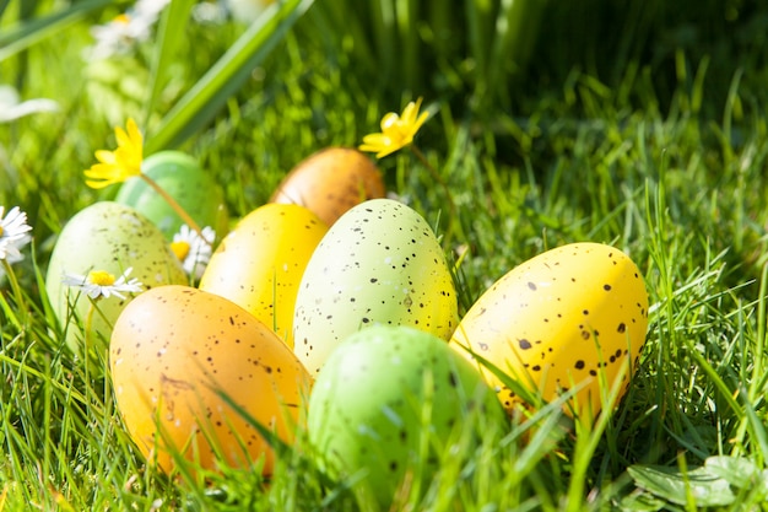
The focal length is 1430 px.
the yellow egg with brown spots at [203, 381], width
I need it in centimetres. 4.1
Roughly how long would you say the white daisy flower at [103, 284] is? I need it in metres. 0.021
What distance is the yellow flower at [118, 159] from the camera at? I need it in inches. 15.4
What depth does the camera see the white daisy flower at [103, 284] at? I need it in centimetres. 37.3
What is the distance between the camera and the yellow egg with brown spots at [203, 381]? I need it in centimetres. 32.4
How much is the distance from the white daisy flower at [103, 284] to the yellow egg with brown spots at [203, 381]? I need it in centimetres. 6.2
